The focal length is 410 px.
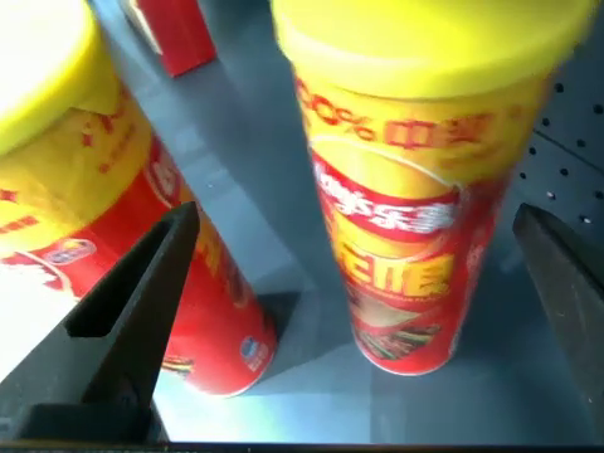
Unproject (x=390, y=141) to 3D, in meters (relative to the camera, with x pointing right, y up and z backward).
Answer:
(0.020, 0.019, -0.092)

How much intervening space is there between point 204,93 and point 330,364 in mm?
313

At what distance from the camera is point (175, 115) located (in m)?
0.430

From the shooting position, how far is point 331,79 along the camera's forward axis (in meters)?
0.084

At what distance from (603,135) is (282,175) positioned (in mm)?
232

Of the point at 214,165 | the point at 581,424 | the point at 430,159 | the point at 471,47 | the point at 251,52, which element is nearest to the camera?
the point at 471,47

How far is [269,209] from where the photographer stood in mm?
340

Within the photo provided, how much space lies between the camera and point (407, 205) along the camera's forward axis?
11.0cm

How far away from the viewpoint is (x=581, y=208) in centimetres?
25.8

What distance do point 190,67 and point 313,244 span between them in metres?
0.272

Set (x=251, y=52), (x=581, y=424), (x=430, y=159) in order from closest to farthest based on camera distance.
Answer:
(x=430, y=159) → (x=581, y=424) → (x=251, y=52)

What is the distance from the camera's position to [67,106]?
9.6 cm

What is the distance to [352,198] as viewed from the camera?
0.380ft

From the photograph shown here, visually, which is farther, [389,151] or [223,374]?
[223,374]

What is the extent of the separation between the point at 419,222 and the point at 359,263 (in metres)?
0.038

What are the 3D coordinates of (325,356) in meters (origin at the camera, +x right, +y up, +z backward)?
(0.015, -0.084, -0.264)

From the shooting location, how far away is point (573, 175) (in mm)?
252

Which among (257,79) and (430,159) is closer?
(430,159)

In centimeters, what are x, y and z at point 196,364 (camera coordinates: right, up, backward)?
(-5.2, -6.9, -20.9)

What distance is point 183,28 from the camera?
42.8cm

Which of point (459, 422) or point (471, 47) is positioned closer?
point (471, 47)

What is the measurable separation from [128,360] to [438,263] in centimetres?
9.6
